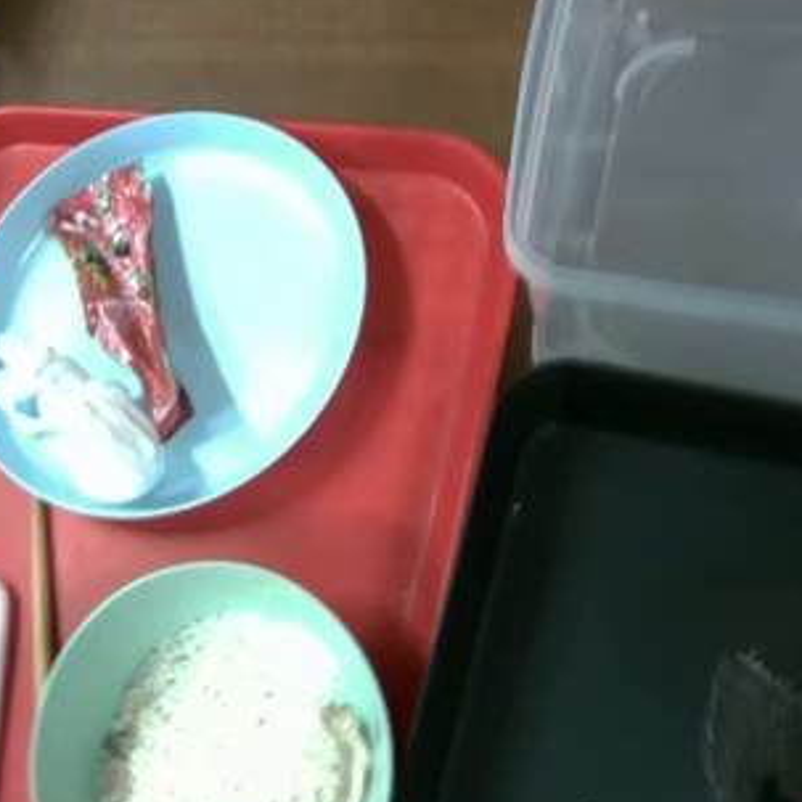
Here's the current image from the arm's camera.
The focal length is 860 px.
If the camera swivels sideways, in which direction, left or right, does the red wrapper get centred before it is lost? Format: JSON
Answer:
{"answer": "left"}
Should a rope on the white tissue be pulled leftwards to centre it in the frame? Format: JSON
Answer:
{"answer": "no"}
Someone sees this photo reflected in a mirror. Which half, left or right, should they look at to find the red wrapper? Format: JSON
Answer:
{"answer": "right"}
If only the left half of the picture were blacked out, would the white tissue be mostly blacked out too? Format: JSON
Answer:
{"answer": "yes"}
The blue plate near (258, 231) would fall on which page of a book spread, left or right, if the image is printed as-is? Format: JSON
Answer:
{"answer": "left"}
